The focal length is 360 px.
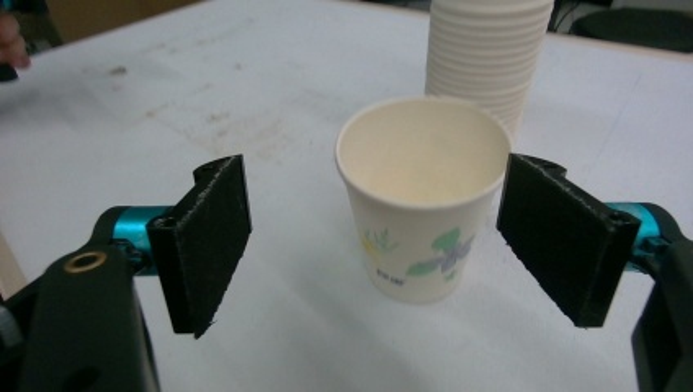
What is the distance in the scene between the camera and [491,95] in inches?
8.92

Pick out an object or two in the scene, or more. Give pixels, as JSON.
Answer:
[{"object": "single floral-printed white paper cup", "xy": [420, 196]}]

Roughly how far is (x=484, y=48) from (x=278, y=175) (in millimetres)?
159

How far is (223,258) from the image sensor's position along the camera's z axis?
90 millimetres

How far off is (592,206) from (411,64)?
1.113ft

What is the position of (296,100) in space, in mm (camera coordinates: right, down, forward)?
(-48, -92, 344)

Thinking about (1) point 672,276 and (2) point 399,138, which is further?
(2) point 399,138

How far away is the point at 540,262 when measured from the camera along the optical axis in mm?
91

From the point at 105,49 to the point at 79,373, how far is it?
23.57 inches

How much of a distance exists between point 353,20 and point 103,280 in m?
0.517

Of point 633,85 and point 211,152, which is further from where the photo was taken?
point 633,85

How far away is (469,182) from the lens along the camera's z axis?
17.5 cm

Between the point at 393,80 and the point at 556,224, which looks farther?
the point at 393,80

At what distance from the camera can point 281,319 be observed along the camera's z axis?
0.589ft

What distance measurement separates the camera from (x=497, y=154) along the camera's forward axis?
0.151 meters

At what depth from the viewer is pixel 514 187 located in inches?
4.01

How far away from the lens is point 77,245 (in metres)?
0.227

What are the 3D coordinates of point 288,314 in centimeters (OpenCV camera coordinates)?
(-2.9, 6.1, 18.1)
